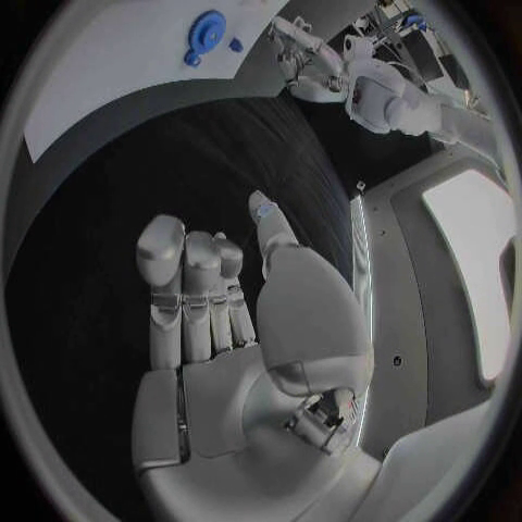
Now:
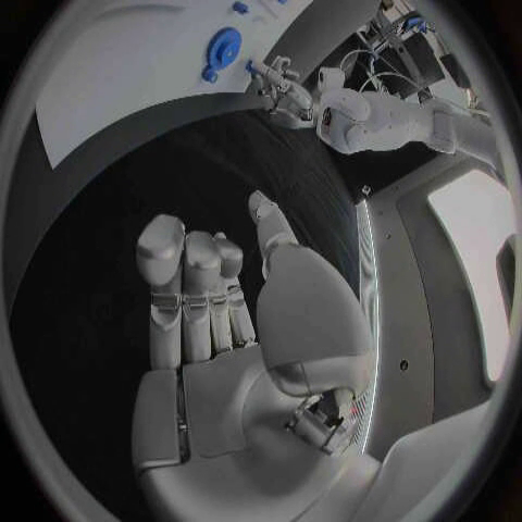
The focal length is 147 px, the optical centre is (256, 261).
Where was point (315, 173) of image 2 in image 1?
[310, 167]
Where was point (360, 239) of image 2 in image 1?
[354, 235]
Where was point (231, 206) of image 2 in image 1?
[221, 199]
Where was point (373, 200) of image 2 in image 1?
[367, 196]
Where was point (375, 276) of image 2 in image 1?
[369, 272]
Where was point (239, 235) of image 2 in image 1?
[229, 229]
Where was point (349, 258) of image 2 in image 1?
[343, 254]
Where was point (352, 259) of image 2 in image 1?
[347, 255]
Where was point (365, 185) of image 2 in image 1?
[360, 181]
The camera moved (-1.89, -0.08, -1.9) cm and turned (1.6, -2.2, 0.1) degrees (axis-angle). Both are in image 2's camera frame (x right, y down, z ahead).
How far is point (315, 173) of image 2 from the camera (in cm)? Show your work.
Same point in image 1: (310, 167)
Lens distortion: too large to triangulate
Estimated depth: about 149.2 cm
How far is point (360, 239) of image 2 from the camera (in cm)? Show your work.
Same point in image 1: (354, 235)
Lens distortion: too large to triangulate
Estimated depth: about 204.0 cm
